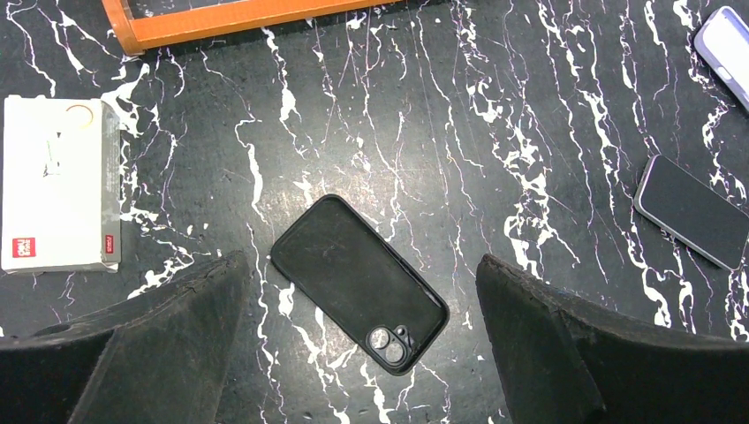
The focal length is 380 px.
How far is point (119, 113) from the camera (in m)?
0.286
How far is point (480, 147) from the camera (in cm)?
36.0
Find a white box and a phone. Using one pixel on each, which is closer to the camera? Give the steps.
White box: pixel (61, 146), depth: about 24.4 cm
Phone: pixel (677, 202), depth: about 41.0 cm
Compare the depths: 24.4 < 41.0
Closer to the camera: white box
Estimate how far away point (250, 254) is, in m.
0.299
